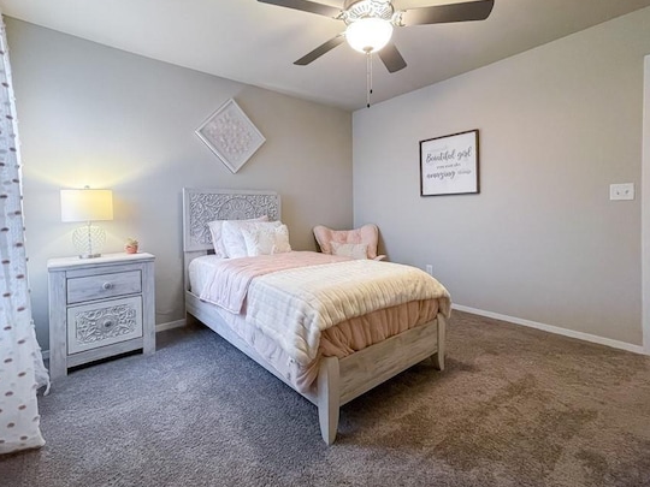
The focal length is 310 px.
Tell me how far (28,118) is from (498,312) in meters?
4.50

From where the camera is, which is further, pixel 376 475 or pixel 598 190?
pixel 598 190

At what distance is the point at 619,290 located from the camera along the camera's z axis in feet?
8.43

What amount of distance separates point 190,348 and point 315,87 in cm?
306

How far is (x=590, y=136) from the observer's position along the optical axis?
2611 millimetres

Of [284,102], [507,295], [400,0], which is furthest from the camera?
[284,102]

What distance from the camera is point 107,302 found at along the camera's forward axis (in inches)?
89.9

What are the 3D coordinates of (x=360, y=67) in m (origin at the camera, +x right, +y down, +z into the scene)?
(0.35, -1.78, 3.07)

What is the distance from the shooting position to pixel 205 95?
10.3 ft

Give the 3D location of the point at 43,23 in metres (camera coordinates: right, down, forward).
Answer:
(-2.18, -1.70, 2.26)

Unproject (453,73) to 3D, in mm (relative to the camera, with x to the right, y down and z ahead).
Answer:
(1359, -1819, 3290)

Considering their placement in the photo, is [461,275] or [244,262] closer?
[244,262]

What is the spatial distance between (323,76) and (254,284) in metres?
2.45

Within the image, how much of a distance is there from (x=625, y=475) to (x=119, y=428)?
2.36 metres

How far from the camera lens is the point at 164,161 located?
9.70ft

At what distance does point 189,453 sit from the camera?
1472 millimetres

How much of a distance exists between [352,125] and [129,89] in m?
2.88

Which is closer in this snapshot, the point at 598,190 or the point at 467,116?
the point at 598,190

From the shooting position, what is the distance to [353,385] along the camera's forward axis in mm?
1681

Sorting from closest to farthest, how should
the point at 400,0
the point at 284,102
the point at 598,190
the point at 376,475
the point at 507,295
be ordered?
the point at 376,475, the point at 400,0, the point at 598,190, the point at 507,295, the point at 284,102

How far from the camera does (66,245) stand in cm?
250

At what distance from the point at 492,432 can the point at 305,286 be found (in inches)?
47.4

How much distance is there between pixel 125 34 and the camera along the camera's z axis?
7.92ft
